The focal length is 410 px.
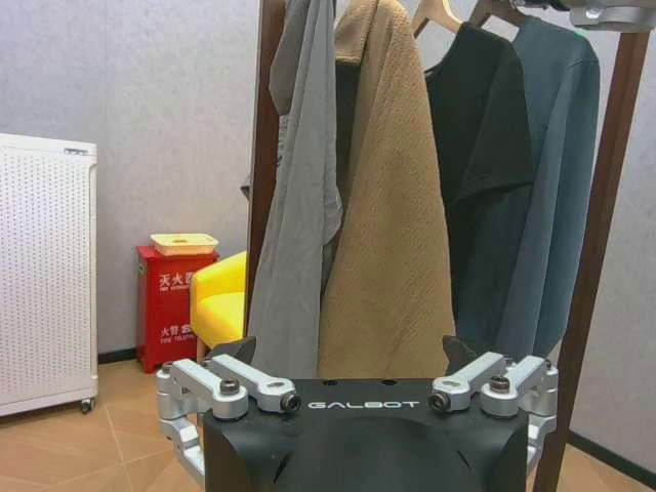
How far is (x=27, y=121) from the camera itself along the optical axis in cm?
166.7

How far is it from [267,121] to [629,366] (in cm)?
159.8

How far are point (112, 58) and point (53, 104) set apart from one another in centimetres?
32.1

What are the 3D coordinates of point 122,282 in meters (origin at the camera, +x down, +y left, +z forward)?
(0.154, 1.059, 2.052)

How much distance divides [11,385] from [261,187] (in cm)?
154.7

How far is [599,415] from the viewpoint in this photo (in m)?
1.574

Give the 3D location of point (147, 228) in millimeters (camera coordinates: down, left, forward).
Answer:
(-123, 934, 2057)

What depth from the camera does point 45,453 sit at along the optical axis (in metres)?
1.479

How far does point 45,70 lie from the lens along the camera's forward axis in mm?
1667

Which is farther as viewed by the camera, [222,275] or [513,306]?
[222,275]

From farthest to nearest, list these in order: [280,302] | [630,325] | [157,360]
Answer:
[157,360] → [630,325] → [280,302]

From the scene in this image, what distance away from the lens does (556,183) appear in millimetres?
532

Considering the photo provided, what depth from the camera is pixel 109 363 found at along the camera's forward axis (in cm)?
212.6

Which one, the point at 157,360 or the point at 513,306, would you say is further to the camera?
the point at 157,360

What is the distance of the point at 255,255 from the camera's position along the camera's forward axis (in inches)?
28.27

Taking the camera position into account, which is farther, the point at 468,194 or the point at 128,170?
the point at 128,170

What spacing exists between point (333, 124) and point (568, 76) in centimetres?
31.7

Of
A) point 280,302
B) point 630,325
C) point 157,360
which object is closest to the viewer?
point 280,302

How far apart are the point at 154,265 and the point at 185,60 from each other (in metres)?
1.018

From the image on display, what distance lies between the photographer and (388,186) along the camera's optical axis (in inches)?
17.16

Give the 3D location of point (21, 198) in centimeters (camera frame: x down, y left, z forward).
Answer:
(-19.5, 111.8, 144.9)

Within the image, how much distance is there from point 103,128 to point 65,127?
0.148 metres

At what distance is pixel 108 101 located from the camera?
1824 millimetres
